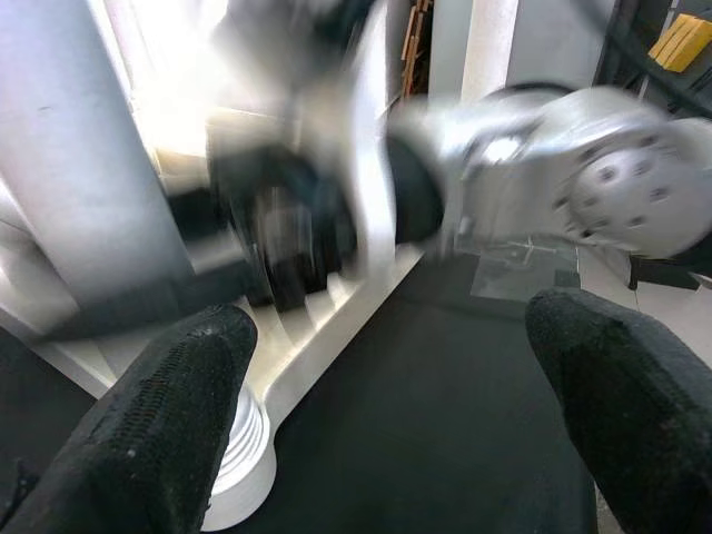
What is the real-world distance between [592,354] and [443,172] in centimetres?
9.8

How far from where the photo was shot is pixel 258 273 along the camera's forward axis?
146 mm

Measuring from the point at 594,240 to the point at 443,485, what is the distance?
142 millimetres

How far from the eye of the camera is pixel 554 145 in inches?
6.22

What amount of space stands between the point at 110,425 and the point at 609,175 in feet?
0.552

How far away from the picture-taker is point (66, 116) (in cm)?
11.1

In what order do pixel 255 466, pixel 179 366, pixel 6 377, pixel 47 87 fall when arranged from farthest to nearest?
pixel 6 377, pixel 255 466, pixel 47 87, pixel 179 366

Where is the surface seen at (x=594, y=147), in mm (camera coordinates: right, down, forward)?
(83, -42, 156)

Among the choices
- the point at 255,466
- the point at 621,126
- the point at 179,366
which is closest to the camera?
the point at 179,366

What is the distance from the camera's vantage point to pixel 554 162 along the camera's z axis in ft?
0.524

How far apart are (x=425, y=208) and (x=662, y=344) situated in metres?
0.105

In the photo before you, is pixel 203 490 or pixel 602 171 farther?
pixel 602 171

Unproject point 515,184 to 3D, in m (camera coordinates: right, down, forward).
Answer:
(0.058, -0.031, 0.166)

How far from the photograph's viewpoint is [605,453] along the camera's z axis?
0.074 meters

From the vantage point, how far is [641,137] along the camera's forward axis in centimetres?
15.5

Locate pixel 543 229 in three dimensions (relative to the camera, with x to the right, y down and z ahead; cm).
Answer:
(7.3, -1.5, 17.9)

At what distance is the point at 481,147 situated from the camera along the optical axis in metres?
0.162

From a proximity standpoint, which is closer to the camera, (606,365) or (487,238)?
(606,365)

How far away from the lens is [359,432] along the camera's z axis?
0.254m

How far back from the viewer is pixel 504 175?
16.4 cm

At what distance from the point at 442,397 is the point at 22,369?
0.903ft

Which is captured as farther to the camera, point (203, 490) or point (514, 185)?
point (514, 185)

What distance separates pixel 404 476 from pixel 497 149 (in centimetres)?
17.0
